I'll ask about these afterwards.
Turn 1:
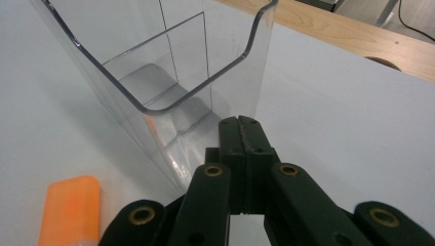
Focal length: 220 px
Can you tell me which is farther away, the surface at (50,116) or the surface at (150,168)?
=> Comparing how far the surface at (50,116) and the surface at (150,168) are from the camera, the farther is the surface at (50,116).
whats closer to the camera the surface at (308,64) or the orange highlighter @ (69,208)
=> Of the surface at (308,64) and the orange highlighter @ (69,208), the lower depth value goes to the orange highlighter @ (69,208).
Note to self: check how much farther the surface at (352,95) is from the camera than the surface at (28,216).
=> Compared with the surface at (28,216), the surface at (352,95) is farther from the lens by 4.9 centimeters.
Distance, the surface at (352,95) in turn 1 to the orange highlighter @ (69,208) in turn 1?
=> The actual distance between the surface at (352,95) in turn 1 and the orange highlighter @ (69,208) in turn 1 is close to 21.4 centimeters.
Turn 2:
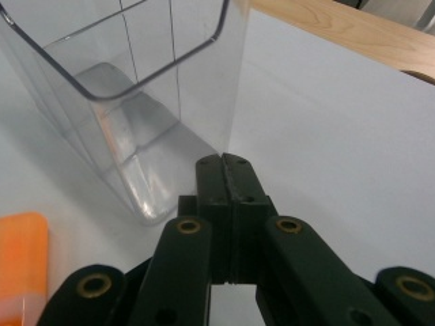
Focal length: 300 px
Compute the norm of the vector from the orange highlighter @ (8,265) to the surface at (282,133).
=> A straight line from the orange highlighter @ (8,265) to the surface at (282,133) would be 15.4 centimeters long.
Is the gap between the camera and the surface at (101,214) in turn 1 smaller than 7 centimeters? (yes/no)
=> No
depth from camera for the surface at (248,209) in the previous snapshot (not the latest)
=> Seen from the camera, the surface at (248,209) in the previous snapshot (not the latest) lies at a depth of 7.8 centimeters.
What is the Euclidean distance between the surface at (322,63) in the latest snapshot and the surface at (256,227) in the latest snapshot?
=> The direct distance between the surface at (322,63) in the latest snapshot and the surface at (256,227) in the latest snapshot works out to 18.3 centimeters.
